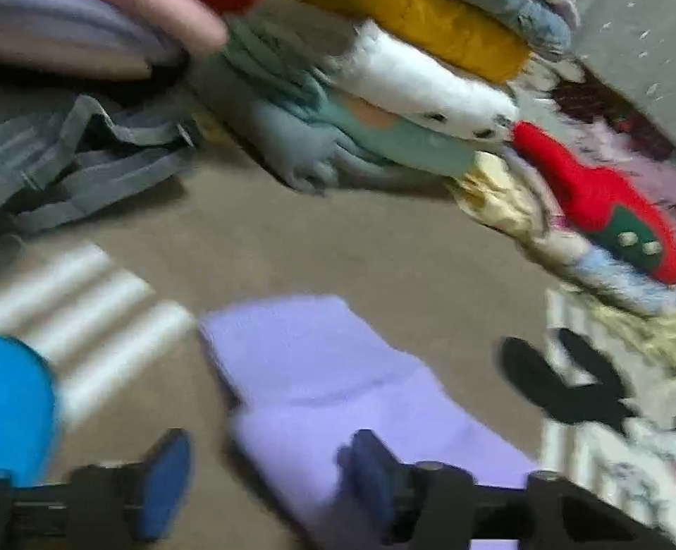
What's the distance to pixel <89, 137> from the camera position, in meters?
0.215 m
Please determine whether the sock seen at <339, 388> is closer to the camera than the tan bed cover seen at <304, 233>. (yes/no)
Yes
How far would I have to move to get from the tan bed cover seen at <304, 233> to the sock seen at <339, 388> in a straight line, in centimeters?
13.8 cm
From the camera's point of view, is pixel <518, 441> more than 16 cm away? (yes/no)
Yes
